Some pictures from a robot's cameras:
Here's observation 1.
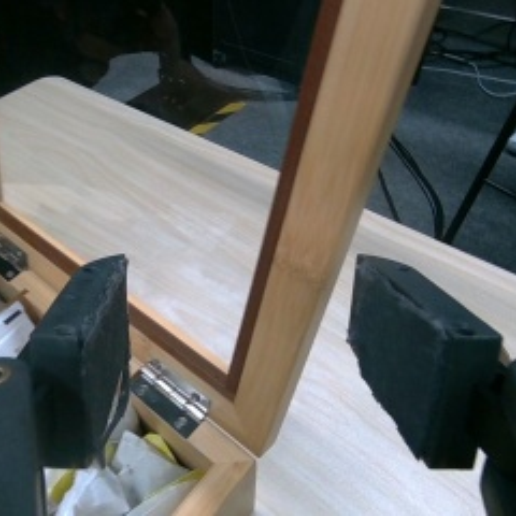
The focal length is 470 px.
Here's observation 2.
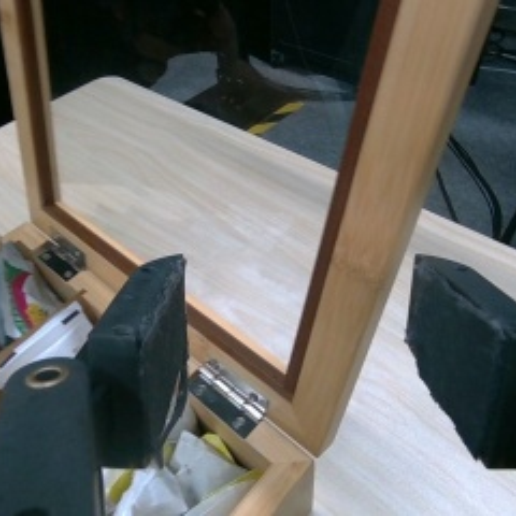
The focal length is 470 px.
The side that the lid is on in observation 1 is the left.
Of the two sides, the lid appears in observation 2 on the left.
